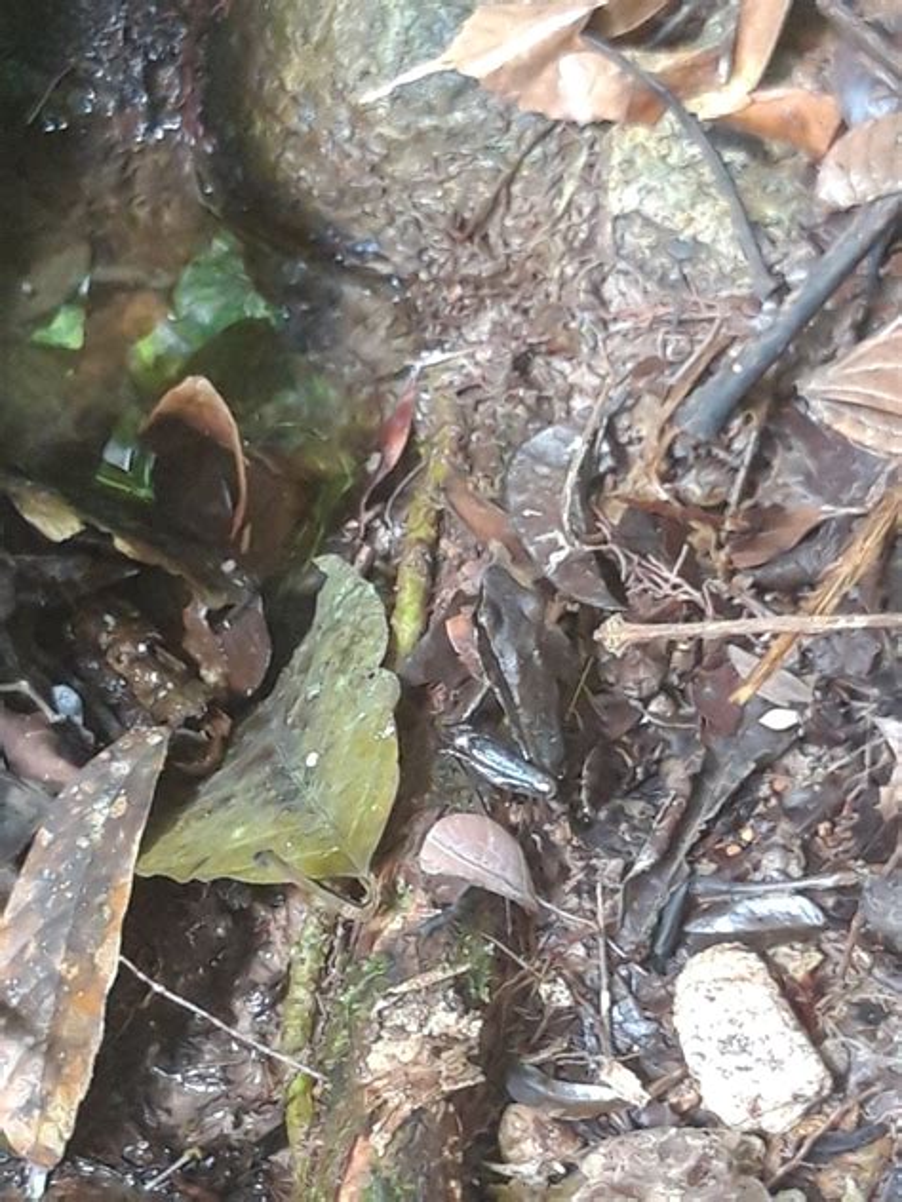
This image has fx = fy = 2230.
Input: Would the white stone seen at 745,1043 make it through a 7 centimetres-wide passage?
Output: Yes
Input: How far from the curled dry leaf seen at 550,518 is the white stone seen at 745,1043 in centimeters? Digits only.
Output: 13.9
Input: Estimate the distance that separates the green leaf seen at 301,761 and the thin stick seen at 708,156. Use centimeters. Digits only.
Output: 18.0
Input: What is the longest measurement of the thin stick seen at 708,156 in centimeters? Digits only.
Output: 7.9
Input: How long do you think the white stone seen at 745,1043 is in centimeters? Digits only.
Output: 4.6
